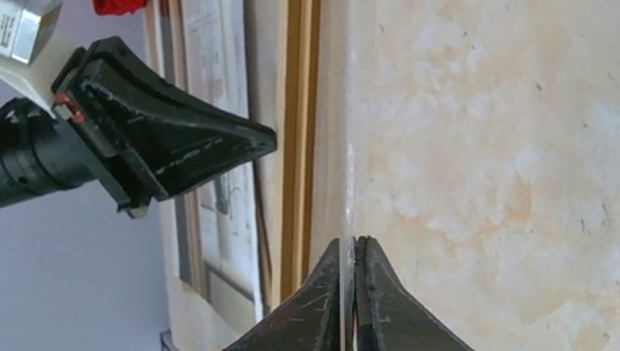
the point at (x=387, y=71) depth from viewpoint ... 30.8 centimeters
the point at (x=3, y=168) distance to camera ... 37.4 centimeters
depth at the point at (x=38, y=129) ... 36.7 centimeters
the point at (x=3, y=168) to the point at (x=7, y=294) straight line ... 52.5 centimeters
measured depth of the point at (x=83, y=153) ... 35.9 centimeters
depth diff the point at (x=7, y=294) - the point at (x=413, y=334) ... 73.9 centimeters
